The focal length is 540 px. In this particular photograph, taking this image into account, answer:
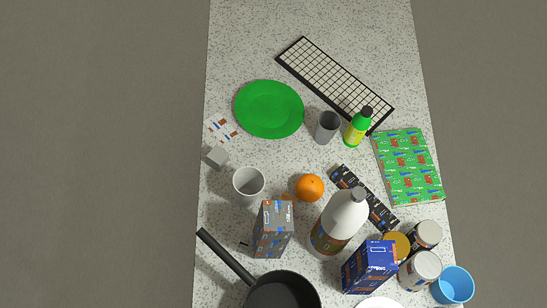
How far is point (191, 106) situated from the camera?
8.013 feet

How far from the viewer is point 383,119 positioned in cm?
153.0

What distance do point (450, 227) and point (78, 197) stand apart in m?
1.574

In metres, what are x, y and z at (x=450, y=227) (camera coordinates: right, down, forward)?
(0.772, 0.320, 2.342)

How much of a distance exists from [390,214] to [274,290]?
353 millimetres

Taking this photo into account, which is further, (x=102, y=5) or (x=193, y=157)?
(x=102, y=5)

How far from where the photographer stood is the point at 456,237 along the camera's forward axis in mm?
2324

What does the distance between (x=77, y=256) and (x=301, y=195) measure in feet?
3.680

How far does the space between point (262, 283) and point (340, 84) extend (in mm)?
633

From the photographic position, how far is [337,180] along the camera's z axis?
1402 mm

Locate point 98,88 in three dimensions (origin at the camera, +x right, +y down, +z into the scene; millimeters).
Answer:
(-786, -295, 2417)

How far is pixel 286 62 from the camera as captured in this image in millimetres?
1574

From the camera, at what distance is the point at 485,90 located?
2.740m

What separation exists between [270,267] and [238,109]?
17.49 inches

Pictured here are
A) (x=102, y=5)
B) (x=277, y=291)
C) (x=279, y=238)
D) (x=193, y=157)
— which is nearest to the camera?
(x=279, y=238)

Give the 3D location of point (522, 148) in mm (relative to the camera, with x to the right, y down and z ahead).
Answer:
(1202, -25, 2599)

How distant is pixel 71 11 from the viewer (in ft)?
8.517

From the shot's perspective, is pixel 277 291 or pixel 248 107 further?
pixel 248 107

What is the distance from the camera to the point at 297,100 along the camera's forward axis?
4.980 ft

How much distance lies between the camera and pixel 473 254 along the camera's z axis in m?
2.297

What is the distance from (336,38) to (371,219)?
60.0cm

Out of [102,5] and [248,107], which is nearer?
[248,107]

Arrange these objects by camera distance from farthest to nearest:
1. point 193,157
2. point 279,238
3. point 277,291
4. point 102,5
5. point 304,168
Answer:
point 102,5 > point 193,157 > point 304,168 > point 277,291 > point 279,238
